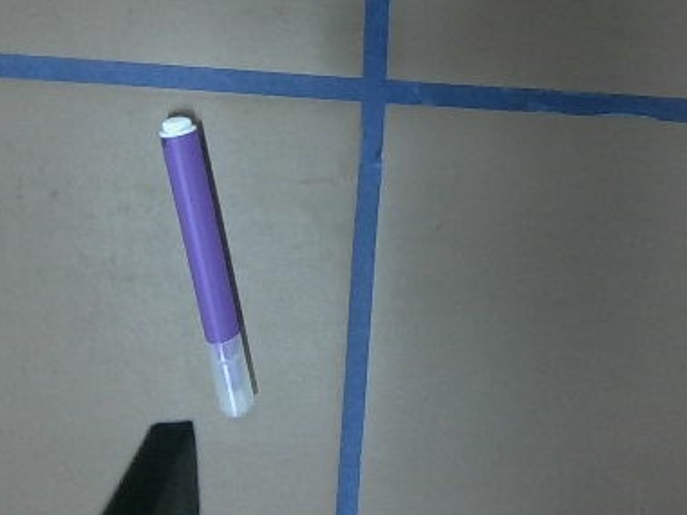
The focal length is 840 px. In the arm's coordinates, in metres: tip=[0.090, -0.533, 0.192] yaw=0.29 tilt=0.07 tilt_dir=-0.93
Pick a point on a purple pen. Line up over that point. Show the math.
Purple pen: at (190, 185)
Going straight down, the gripper lands at: (403, 185)
Offset right in the picture ≈ -0.088 m
Offset up in the picture ≈ 0.005 m
Picture right, in the arm's axes = (cos(yaw), sin(yaw)) = (cos(0.29), sin(0.29)) = (0.958, 0.286)
Picture up, in the arm's axes = (-sin(yaw), cos(yaw)) = (-0.286, 0.958)
Move = offset right × picture right + offset up × picture up = -0.088 × (0.958, 0.286) + 0.005 × (-0.286, 0.958) = (-0.086, -0.020) m
Target = tip + move = (0.090, -0.533) + (-0.086, -0.020) = (0.004, -0.553) m
Length of the move = √((-0.086)² + (-0.020)²) = 0.088 m
Lined up before the move (within 0.02 m)? 0.088 ≥ 0.02, so no
